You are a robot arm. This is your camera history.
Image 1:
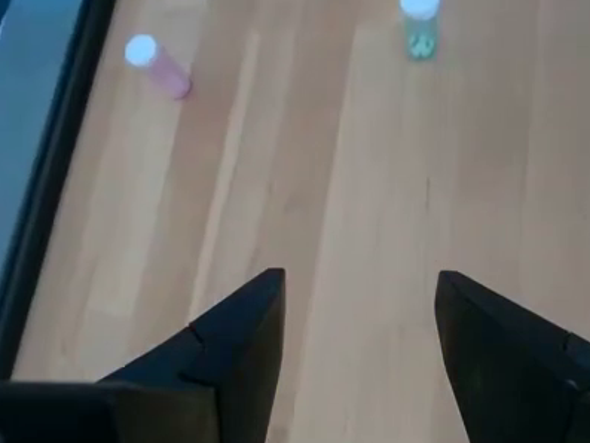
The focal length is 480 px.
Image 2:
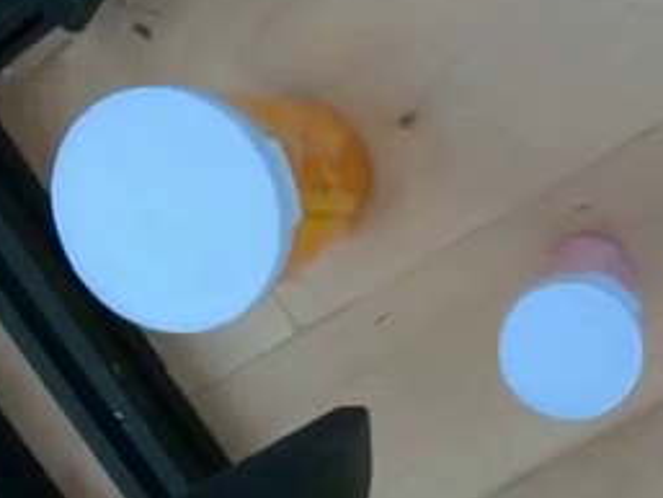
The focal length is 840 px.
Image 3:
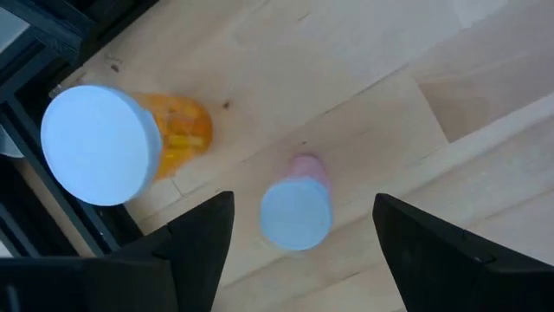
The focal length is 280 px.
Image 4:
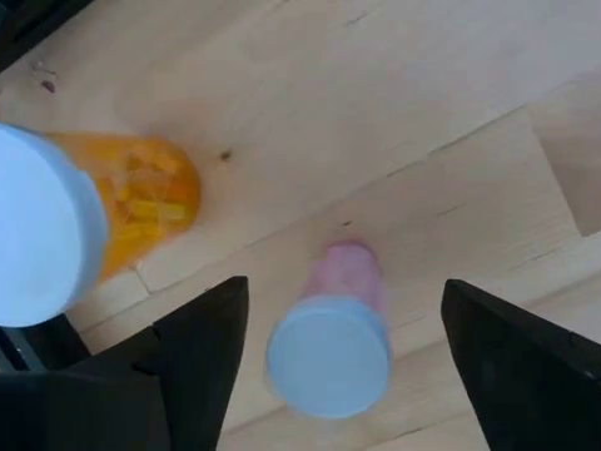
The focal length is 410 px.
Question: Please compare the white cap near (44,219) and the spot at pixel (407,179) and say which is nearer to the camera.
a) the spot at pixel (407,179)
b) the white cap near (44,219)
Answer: b) the white cap near (44,219)

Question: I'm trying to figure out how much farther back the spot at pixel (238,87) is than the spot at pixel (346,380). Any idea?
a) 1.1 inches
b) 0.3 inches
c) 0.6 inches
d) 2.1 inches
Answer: d) 2.1 inches

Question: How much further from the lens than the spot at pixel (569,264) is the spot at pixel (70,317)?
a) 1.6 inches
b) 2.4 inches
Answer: a) 1.6 inches

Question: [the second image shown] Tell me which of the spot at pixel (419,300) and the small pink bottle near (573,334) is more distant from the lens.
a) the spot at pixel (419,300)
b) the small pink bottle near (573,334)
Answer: a) the spot at pixel (419,300)

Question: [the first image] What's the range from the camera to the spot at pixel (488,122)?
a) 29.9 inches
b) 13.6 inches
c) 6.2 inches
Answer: b) 13.6 inches

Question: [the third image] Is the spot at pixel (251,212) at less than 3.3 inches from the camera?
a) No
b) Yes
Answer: a) No

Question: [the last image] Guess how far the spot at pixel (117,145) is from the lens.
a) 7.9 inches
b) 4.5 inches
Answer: b) 4.5 inches

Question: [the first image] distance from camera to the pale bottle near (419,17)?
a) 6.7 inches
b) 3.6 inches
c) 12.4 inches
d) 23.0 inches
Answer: c) 12.4 inches

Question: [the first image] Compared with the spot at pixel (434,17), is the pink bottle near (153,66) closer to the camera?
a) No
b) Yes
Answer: a) No

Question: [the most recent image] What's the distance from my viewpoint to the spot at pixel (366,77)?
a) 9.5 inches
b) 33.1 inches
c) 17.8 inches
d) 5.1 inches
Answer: d) 5.1 inches

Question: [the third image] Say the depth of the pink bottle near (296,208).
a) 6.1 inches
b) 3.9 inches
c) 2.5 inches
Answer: b) 3.9 inches

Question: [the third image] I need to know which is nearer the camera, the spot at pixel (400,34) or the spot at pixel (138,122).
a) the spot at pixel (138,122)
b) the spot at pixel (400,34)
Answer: a) the spot at pixel (138,122)

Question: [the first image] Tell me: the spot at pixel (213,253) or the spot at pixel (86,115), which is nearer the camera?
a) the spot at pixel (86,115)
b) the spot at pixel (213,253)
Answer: b) the spot at pixel (213,253)

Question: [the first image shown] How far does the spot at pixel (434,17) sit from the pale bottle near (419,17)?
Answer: 0.5 inches

